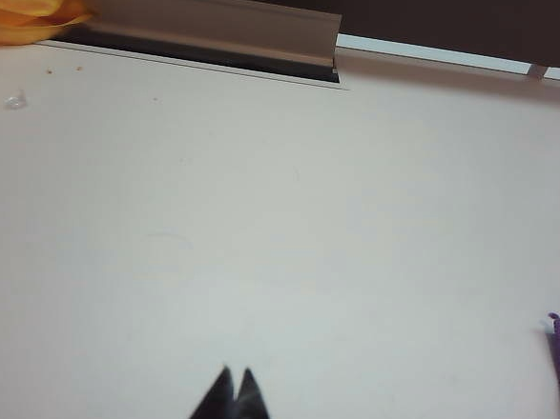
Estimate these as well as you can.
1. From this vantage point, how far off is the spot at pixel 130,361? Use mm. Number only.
215
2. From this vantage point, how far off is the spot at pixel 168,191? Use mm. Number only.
325
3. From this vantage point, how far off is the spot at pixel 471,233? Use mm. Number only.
335
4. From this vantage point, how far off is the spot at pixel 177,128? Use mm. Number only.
401
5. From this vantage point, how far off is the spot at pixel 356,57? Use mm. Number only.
623
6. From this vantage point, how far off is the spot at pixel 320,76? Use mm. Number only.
550
